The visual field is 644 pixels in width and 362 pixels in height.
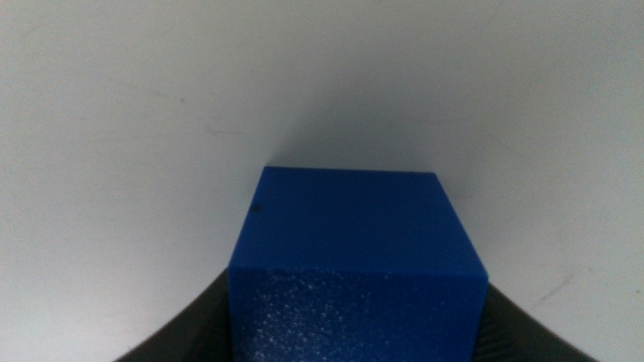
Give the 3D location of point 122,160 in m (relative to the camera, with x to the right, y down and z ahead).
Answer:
(-0.058, -0.007, 0.136)

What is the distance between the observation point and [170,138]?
0.436 ft

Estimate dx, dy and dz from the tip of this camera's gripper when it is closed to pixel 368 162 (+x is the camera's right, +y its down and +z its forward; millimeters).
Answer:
(9, -38, 16)

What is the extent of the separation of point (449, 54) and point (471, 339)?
7.3cm

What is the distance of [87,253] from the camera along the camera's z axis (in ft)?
0.49

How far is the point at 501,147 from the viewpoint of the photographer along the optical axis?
5.26 inches

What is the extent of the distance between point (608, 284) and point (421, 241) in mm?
91

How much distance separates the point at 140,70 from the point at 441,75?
3.27 inches

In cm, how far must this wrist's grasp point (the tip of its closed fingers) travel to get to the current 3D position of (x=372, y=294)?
2.9

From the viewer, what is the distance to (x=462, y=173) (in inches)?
5.38

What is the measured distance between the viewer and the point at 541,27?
12.1 centimetres

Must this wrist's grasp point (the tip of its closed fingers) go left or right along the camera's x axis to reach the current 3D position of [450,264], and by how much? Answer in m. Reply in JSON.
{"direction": "right", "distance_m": 0.020}

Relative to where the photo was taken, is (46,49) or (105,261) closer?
(46,49)

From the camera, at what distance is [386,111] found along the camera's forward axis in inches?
5.09

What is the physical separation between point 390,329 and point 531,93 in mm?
78

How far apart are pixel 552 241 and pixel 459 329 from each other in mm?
68

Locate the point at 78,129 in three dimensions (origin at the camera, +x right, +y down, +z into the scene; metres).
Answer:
(-0.069, -0.016, 0.132)

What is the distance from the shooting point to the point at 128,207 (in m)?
0.14

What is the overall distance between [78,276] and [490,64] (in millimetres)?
143

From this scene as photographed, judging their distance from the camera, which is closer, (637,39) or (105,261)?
(637,39)

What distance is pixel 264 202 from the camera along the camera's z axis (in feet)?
0.37

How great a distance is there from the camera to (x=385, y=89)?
127 millimetres

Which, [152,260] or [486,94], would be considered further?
[152,260]

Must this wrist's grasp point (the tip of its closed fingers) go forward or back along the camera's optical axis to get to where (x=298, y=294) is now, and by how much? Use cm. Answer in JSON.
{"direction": "back", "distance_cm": 2.7}

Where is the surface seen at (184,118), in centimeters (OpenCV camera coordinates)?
(-3.8, -1.9, 13.1)
